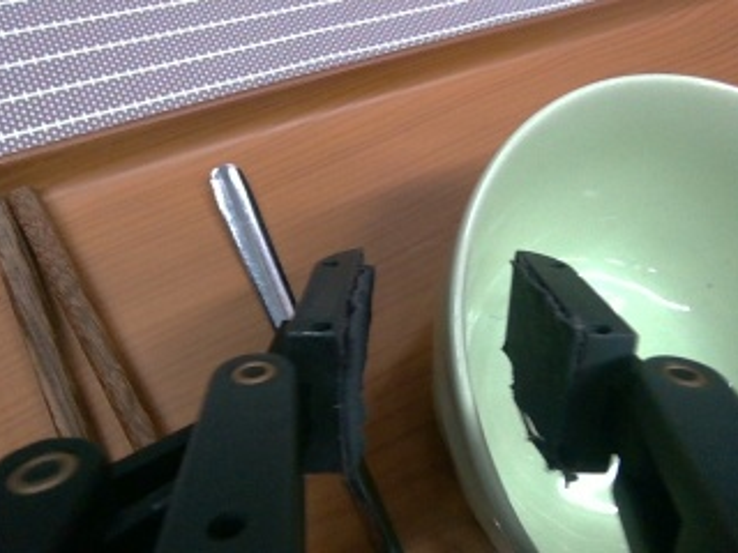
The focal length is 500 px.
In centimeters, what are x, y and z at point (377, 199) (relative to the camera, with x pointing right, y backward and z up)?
(0.3, -16.0, 2.5)

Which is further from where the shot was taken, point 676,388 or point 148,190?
point 148,190

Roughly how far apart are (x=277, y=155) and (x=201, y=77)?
0.133ft

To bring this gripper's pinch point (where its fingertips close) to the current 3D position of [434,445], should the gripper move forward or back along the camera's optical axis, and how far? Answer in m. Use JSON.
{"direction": "forward", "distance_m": 0.022}

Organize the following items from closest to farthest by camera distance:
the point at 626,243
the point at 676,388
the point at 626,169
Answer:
the point at 676,388 < the point at 626,169 < the point at 626,243

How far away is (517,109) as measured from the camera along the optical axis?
0.183 meters

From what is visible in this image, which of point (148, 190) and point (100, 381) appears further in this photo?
point (148, 190)

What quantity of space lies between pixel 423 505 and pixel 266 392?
0.081 meters

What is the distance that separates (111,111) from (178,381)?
89 mm

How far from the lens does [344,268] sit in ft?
0.319

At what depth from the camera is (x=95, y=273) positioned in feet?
0.451

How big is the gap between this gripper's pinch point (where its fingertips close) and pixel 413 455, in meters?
0.045

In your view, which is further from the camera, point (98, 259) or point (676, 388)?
point (98, 259)

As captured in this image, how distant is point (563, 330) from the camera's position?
0.070 meters

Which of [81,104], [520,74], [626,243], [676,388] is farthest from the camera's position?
[520,74]

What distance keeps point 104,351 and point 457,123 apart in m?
0.131

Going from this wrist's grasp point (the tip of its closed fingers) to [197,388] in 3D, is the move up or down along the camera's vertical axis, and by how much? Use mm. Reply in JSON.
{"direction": "down", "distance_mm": 21}

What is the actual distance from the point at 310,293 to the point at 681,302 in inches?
4.34

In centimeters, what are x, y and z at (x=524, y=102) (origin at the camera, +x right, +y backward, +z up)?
(5.9, -18.5, 6.5)

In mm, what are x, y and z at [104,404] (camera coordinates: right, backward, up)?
(-65, -126, -32)

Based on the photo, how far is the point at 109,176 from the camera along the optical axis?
0.146 meters

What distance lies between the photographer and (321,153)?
16.2 cm

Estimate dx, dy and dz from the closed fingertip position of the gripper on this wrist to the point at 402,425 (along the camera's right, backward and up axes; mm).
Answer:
(-6, -23, -33)

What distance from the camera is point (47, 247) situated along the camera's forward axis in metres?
0.133

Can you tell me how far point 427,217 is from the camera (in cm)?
16.0

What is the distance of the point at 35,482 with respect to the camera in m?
0.056
